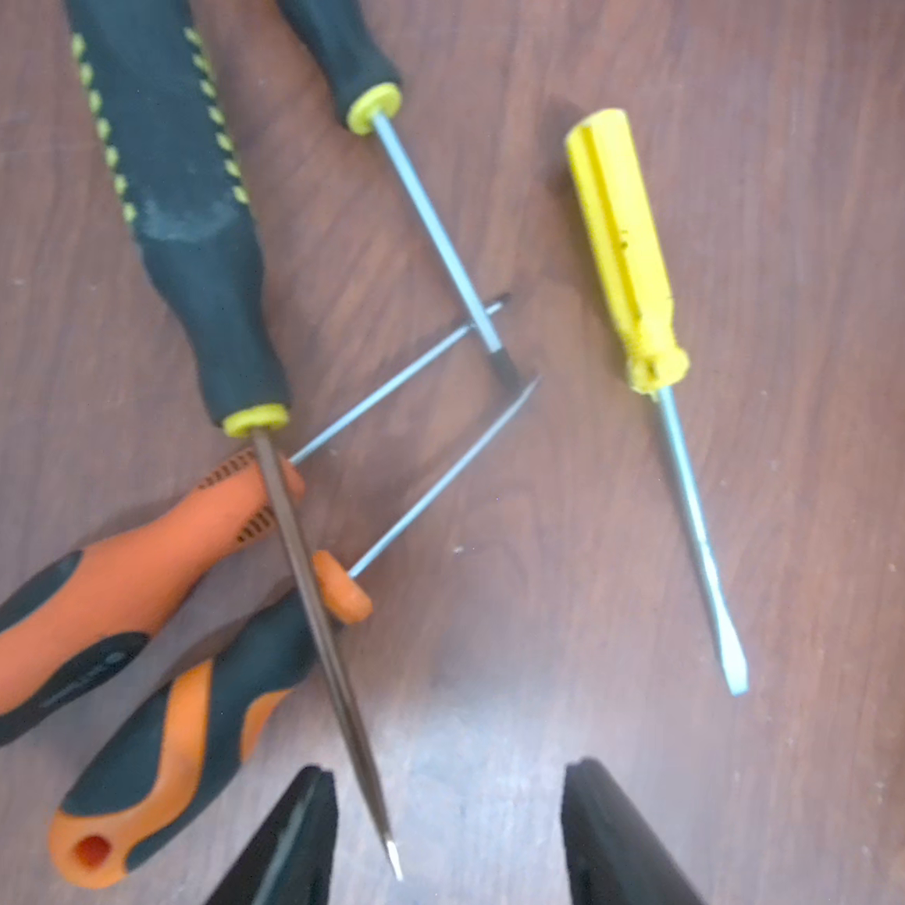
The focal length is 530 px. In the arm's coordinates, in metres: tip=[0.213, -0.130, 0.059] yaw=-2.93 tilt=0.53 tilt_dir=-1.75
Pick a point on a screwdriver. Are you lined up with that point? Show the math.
Screwdriver: at (599, 144)
Going straight down, the gripper lands at: (416, 684)
Offset right in the picture ≈ 0.044 m
Offset up in the picture ≈ 0.131 m
Picture right, in the arm's axes = (cos(yaw), sin(yaw)) = (cos(-2.93), sin(-2.93)) = (-0.978, -0.210)
Picture up, in the arm's axes = (-sin(yaw), cos(yaw)) = (0.210, -0.978)
Move = offset right * picture right + offset up * picture up = 0.044 * (-0.978, -0.210) + 0.131 * (0.210, -0.978) = (-0.016, -0.137) m
Target = tip + move = (0.213, -0.130) + (-0.016, -0.137) = (0.197, -0.267) m
Length of the move = sqrt((-0.016)^2 + (-0.137)^2) = 0.138 m
Lined up (within 0.02 m)? 0.138 >= 0.02, so no
